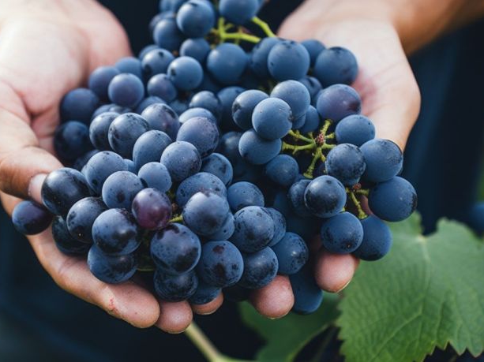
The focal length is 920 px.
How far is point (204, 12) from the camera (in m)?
0.42
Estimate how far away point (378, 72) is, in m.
0.41
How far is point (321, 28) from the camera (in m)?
0.45
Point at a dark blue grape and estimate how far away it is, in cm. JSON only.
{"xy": [110, 266], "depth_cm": 33.5}
